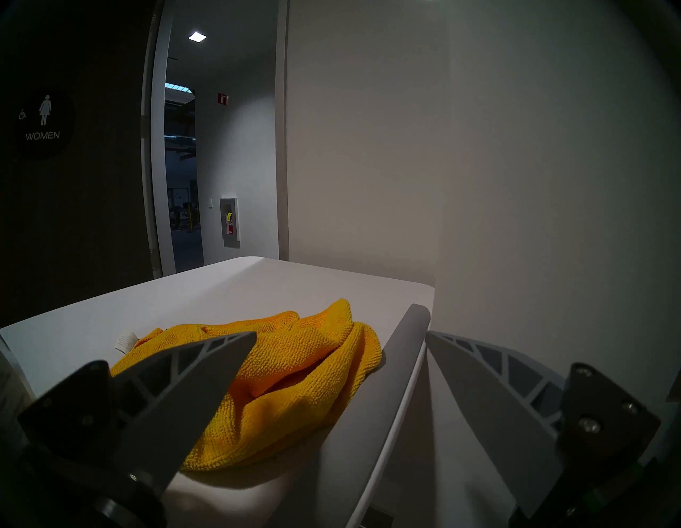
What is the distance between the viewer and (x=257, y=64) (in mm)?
2445

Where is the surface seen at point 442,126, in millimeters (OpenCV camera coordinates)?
(195, -262, 463)

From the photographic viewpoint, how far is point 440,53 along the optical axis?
429 millimetres

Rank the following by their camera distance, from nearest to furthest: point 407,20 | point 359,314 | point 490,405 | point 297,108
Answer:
point 490,405, point 359,314, point 407,20, point 297,108

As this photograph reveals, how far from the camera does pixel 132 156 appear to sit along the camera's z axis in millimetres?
1025

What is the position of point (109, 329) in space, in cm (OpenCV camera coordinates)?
(-27.8, 7.7, 26.9)

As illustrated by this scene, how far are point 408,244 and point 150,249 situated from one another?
126.4 cm

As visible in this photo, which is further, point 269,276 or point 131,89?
point 131,89

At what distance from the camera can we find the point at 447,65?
0.43m

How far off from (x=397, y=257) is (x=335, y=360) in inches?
16.41

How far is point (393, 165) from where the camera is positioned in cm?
52.6

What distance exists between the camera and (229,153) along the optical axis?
2.91 meters

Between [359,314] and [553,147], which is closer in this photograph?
[553,147]

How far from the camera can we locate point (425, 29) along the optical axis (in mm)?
426

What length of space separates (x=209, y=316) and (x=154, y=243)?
118.9cm

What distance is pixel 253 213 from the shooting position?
9.493ft

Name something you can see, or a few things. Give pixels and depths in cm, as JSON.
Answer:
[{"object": "open doorway", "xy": [180, 165], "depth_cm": 366.9}, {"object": "mustard-yellow cloth", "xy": [294, 369], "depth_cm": 17.1}, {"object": "white table", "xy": [221, 294], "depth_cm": 39.6}]

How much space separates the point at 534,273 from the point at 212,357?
0.817 feet
